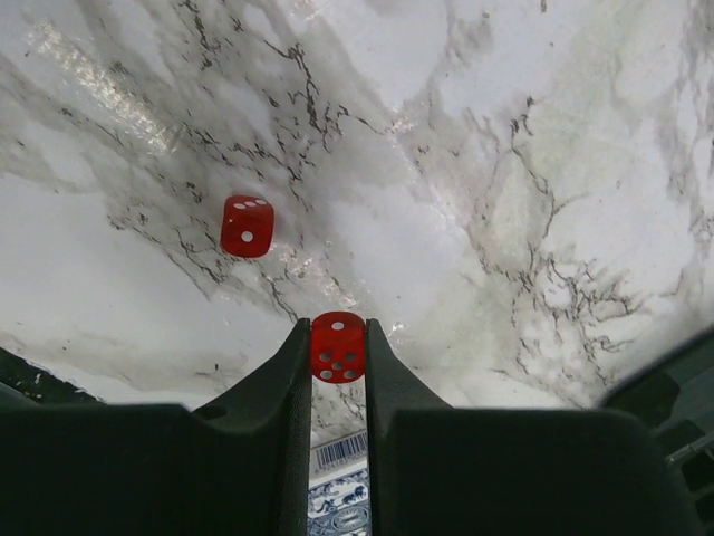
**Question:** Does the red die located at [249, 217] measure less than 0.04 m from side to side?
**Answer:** Yep.

